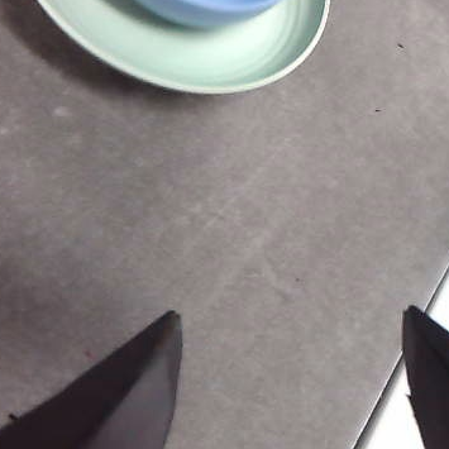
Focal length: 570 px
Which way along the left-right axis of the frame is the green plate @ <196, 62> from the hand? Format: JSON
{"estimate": "left"}

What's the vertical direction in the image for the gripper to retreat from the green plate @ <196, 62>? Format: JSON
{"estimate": "down"}

